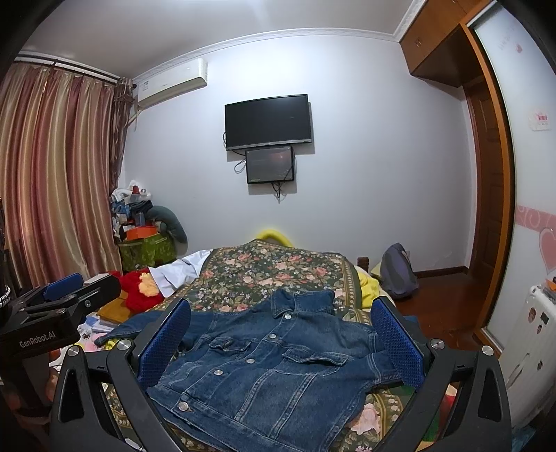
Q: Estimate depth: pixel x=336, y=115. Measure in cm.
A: 160.0
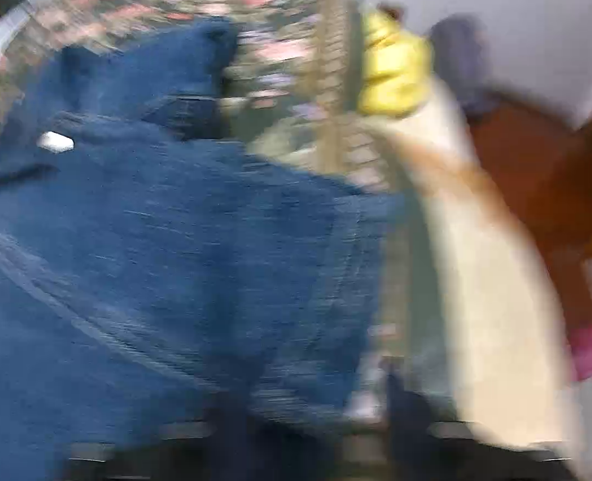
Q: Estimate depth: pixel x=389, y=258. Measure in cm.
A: 15.1
